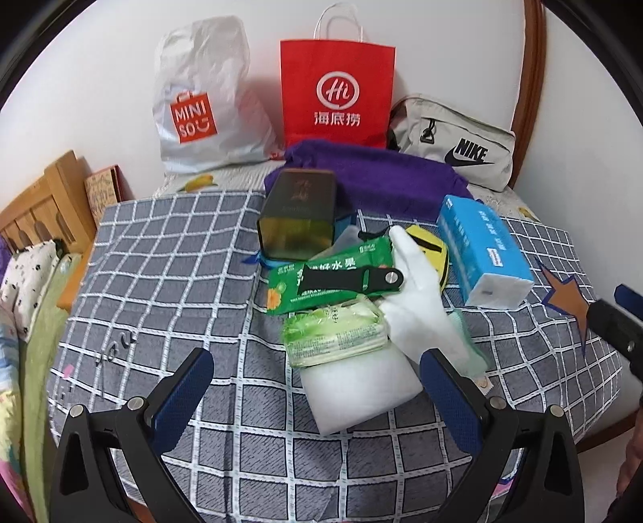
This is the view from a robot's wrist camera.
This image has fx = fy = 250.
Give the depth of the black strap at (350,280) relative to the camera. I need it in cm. roughly 21.7 cm
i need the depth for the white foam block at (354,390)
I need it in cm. roughly 15.9 cm
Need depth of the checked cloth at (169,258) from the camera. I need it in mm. roughly 280 mm
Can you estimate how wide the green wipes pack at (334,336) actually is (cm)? roughly 4.1 cm
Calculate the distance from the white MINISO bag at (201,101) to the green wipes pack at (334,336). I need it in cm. roughly 43.9 cm
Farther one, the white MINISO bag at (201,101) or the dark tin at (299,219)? the white MINISO bag
